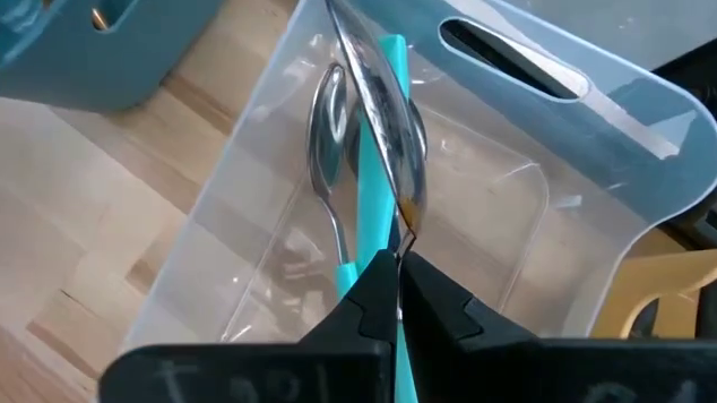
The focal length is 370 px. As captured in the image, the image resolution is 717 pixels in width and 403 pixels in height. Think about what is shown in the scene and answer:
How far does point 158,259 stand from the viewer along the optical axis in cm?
18.6

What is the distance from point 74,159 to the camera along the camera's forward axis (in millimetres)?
188

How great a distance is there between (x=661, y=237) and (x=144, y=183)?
0.883ft

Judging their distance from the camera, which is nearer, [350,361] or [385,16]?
[350,361]

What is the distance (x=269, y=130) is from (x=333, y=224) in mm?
60

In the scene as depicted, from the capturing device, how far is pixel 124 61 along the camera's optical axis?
0.489ft

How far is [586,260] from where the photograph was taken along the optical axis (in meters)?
0.182

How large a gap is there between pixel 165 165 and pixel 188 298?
6.8 centimetres

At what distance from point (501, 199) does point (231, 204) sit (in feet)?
0.454

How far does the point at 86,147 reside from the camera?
0.619 ft

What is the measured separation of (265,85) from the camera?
0.190 metres

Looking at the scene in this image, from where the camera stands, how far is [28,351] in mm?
182

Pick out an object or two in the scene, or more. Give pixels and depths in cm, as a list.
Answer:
- teal handle (372, 202): 15.1 cm

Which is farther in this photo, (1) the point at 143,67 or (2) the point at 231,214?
(2) the point at 231,214

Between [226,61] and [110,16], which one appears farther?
[226,61]

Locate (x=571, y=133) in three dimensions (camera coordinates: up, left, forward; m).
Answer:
(0.032, -0.100, 0.170)

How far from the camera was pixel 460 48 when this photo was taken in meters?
0.171

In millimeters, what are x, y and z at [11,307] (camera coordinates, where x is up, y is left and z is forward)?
(-52, 171, 183)
